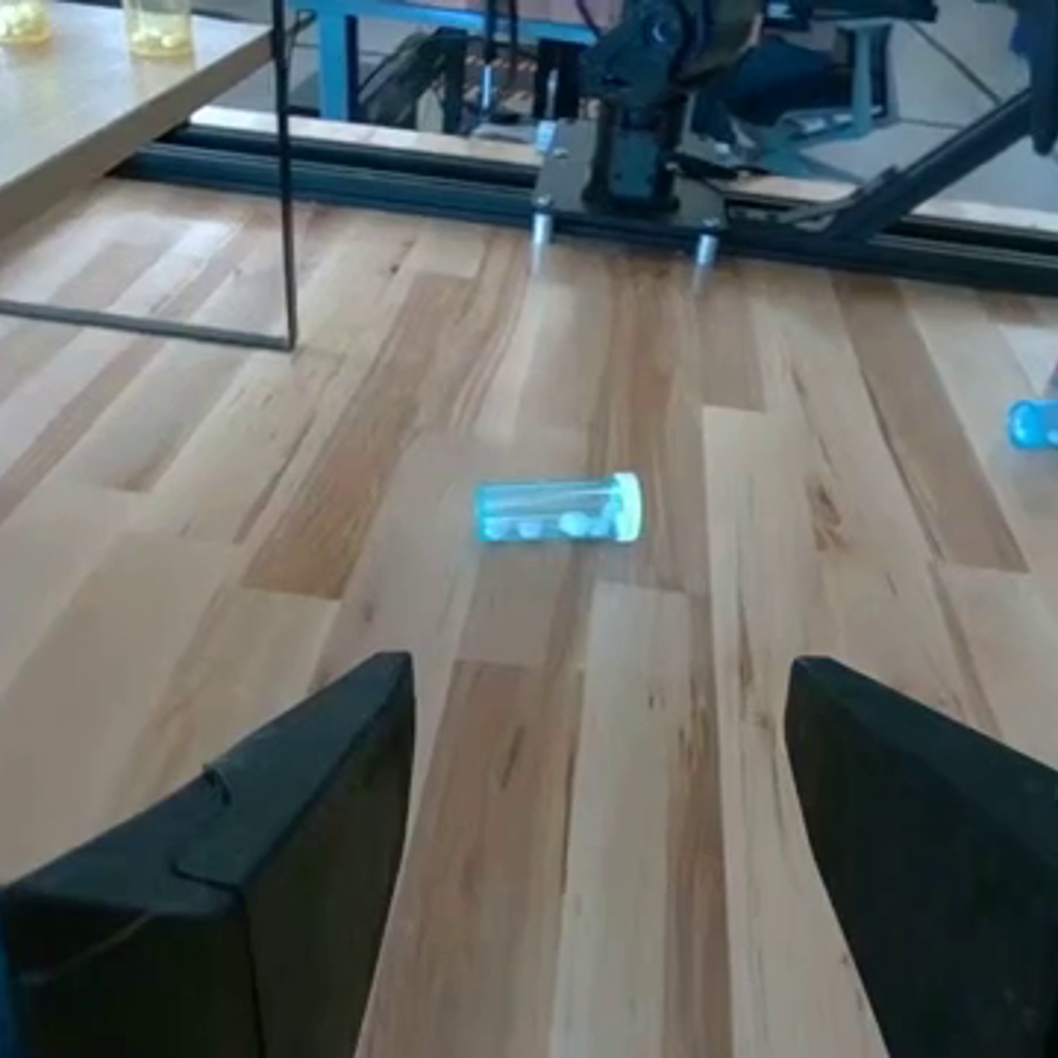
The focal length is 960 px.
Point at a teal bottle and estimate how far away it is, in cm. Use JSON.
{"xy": [559, 512], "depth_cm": 37.2}
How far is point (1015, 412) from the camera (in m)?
0.462
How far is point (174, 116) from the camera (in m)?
0.315
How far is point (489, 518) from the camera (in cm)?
36.5
